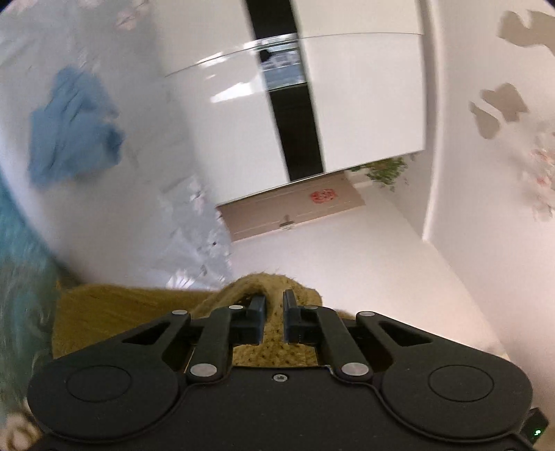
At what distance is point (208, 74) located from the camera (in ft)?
4.175

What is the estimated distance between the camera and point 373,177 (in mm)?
2252

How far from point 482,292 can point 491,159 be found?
1.210 metres

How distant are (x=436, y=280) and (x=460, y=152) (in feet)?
4.188

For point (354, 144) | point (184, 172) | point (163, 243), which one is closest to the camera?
point (163, 243)

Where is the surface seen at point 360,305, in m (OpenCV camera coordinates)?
(0.730, 0.686, 2.273)

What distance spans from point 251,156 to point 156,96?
0.858 metres

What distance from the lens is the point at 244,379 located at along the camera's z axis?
0.057 meters

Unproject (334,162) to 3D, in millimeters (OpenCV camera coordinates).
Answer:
(395, -538, 1897)

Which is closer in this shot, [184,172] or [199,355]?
[199,355]

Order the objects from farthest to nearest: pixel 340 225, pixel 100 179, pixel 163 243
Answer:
pixel 340 225, pixel 163 243, pixel 100 179

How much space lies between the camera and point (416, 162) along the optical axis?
2324 mm

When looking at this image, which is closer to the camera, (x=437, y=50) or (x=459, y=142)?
(x=437, y=50)

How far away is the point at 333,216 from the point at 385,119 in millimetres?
1573

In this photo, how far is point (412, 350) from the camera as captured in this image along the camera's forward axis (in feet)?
0.211

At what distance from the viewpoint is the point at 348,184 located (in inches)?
137.42

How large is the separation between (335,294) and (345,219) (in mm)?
1037

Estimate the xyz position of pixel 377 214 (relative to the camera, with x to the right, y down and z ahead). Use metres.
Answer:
(1.173, -0.227, 3.047)

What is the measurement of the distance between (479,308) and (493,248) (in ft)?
2.267

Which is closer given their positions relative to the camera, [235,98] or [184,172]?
[184,172]

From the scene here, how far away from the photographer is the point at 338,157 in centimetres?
187.4

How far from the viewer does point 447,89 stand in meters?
1.525

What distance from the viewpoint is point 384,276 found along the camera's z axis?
2434 mm
